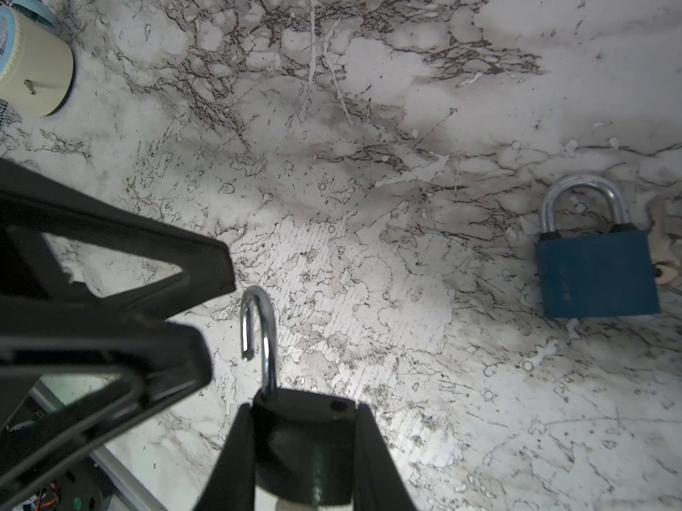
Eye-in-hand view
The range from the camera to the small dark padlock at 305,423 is 8.2 cm.
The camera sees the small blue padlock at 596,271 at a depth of 14.7 cm.
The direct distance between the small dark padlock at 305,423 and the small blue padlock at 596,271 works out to 16.2 cm.
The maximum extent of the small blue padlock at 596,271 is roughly 6.9 cm.
